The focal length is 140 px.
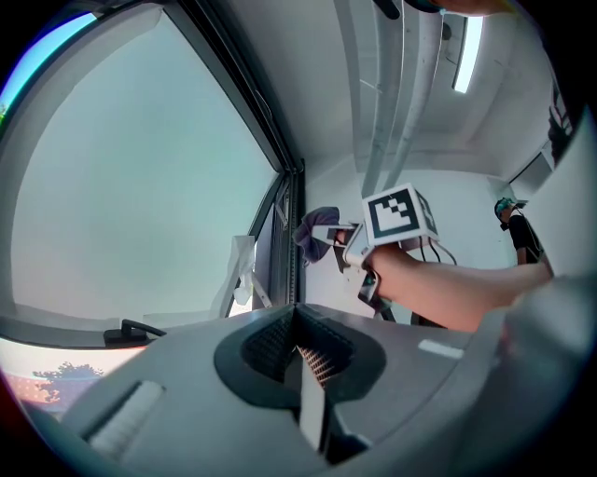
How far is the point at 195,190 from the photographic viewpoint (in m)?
0.346

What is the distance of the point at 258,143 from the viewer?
0.494 m

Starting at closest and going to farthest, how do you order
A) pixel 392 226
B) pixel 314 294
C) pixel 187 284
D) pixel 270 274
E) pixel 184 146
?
pixel 392 226
pixel 184 146
pixel 187 284
pixel 314 294
pixel 270 274

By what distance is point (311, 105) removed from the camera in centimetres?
43.0

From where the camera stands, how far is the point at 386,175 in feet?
3.856

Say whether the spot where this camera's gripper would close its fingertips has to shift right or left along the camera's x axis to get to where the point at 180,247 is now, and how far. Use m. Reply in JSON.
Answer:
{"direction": "left", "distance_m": 0.347}

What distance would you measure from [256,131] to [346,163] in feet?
1.451

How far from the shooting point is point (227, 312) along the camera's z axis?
0.535m

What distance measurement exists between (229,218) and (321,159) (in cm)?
55.1

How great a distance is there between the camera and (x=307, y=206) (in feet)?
2.081

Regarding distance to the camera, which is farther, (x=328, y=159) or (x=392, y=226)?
(x=328, y=159)

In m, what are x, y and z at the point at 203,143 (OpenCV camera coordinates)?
(-0.270, -0.267, 0.318)

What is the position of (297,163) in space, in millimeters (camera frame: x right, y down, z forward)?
(-2, -337, 608)

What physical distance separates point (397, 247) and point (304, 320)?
0.159 meters

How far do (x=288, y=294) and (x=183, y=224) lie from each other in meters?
0.416

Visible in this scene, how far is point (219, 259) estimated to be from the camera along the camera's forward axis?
19.12 inches

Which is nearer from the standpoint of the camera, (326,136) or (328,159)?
(326,136)

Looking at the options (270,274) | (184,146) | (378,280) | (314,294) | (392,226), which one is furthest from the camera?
(270,274)

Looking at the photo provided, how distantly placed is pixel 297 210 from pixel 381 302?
0.496m

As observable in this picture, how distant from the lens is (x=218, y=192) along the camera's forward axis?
16.64 inches

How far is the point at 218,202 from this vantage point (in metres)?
0.433

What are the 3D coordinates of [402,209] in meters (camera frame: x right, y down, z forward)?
(0.111, -0.029, 0.128)

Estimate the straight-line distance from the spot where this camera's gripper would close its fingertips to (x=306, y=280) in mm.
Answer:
444

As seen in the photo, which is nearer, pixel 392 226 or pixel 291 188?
pixel 392 226

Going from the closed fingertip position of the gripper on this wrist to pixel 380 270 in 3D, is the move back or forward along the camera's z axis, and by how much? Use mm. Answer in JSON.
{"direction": "forward", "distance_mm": 50}

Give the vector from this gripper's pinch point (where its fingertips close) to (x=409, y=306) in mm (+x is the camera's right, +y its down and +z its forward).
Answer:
(135, 36, 30)

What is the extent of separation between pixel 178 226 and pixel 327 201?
0.560 m
